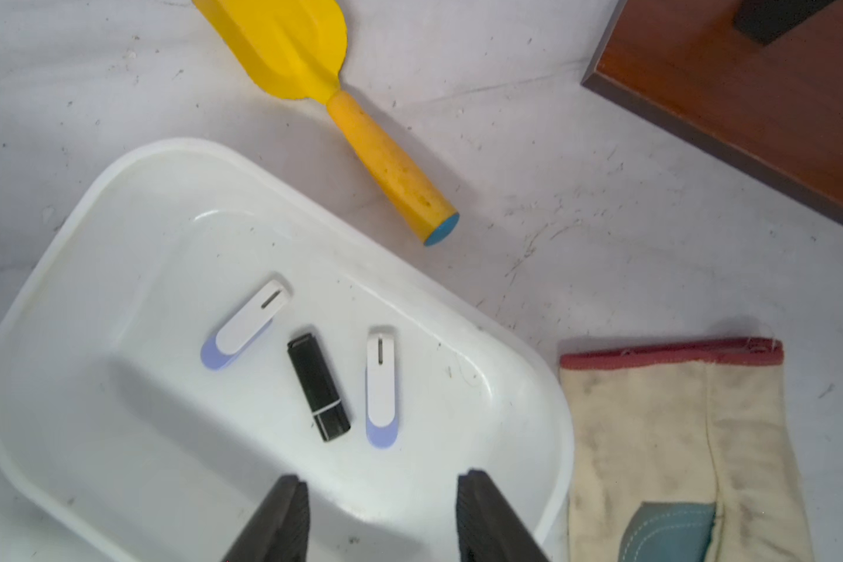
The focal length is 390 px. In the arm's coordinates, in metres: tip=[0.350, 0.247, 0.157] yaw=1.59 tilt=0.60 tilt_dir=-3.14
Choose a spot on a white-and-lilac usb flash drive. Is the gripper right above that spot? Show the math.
White-and-lilac usb flash drive: pixel (251, 320)
Going straight down, the gripper lands at: (378, 398)
Gap right in the image ≈ -0.076 m
Gap up in the image ≈ 0.041 m
Image right, in the arm's axes = (cos(yaw), sin(yaw)) = (cos(1.59), sin(1.59)) = (-0.019, 1.000)
Image up, in the arm's axes = (-sin(yaw), cos(yaw)) = (-1.000, -0.019)
Move = gap right × image right + gap up × image up = -0.076 × (-0.019, 1.000) + 0.041 × (-1.000, -0.019) = (-0.040, -0.077) m
Target = tip + move = (0.350, 0.247) + (-0.040, -0.077) = (0.310, 0.170) m
Length of the move = √((-0.040)² + (-0.077)²) = 0.087 m
Lined up (within 0.02 m)? 0.087 ≥ 0.02, so no
